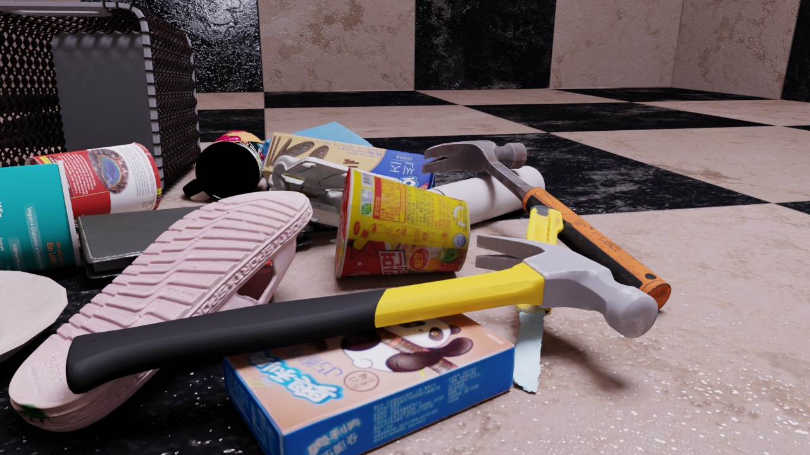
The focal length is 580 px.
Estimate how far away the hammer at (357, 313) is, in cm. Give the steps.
Opposite edges: (66, 354), (648, 294)
Physical span across the view: about 35.3 cm
Span in pixels = sqrt((648 - 66)^2 + (354 - 294)^2) = 585 px
Distance = focal length * physical span / span in pixels = 580 * 35.3 / 585 = 35.0 cm
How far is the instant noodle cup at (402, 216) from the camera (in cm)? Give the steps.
Opposite edges: (338, 222), (469, 222)
Physical span across the view: about 11.9 cm
Span in pixels = 469 - 338 = 131 px
Distance = focal length * physical span / span in pixels = 580 * 11.9 / 131 = 52.7 cm
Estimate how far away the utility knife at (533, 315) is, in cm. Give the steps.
Opposite edges: (548, 208), (521, 388)
Physical span across the view: about 13.8 cm
Span in pixels = sqrt((548 - 521)^2 + (388 - 208)^2) = 182 px
Distance = focal length * physical span / span in pixels = 580 * 13.8 / 182 = 44.0 cm
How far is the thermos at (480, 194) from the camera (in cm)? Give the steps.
Opposite edges: (431, 191), (534, 167)
Physical span across the view: about 12.5 cm
Span in pixels = sqrt((534 - 431)^2 + (191 - 167)^2) = 106 px
Distance = focal length * physical span / span in pixels = 580 * 12.5 / 106 = 68.4 cm
